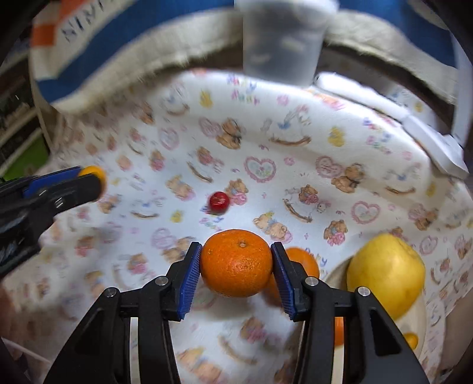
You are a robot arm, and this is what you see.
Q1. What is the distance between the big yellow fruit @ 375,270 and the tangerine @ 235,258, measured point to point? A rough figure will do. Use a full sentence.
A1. The real-world distance between the big yellow fruit @ 375,270 and the tangerine @ 235,258 is approximately 4 inches.

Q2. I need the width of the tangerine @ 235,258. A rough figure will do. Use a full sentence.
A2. The physical width of the tangerine @ 235,258 comes out to 2 inches.

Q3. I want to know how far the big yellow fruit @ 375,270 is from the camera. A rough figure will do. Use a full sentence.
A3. The camera is separated from the big yellow fruit @ 375,270 by 4 inches.

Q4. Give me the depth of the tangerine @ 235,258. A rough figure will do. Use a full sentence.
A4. Measured from the camera, the tangerine @ 235,258 is 4 inches away.

